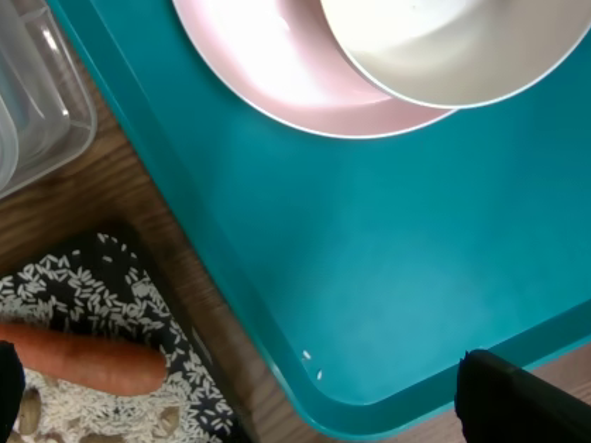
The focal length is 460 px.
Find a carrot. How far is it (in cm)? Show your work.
Position in the image: (119, 367)
Opposite edges: (41, 372), (49, 330)
Size in the image = sqrt((49 - 41)**2 + (372 - 330)**2) = 43 px
Real size ~ 2.2 cm
Distance from the camera = focal length * real size / size in the image = 460 * 2.2 / 43 = 23.5 cm
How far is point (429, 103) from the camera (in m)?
0.211
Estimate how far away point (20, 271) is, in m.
0.258
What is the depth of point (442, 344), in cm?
27.9
